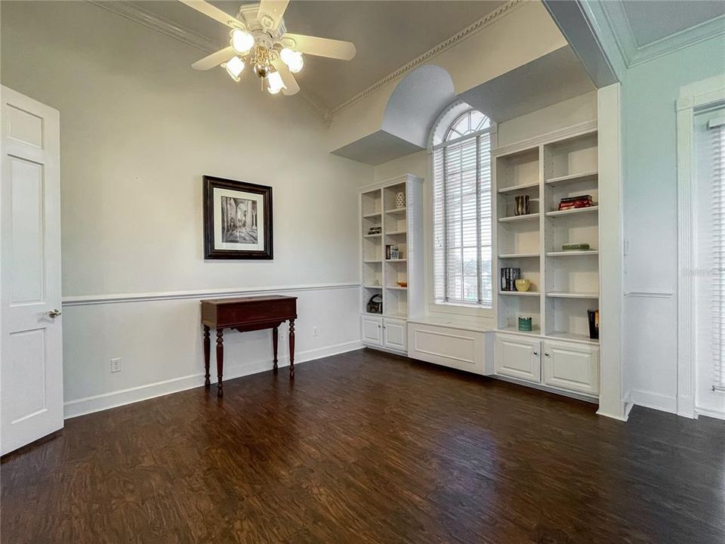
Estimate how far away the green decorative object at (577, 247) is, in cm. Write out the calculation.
Endpoints: (561, 247), (590, 247)
True size: about 27.1 cm
Size in the image = 590 - 561 = 29 px
Focal length: about 330 px
Distance from the camera = focal length * true size / size in the image = 330 * 27.1 / 29 = 308.4 cm
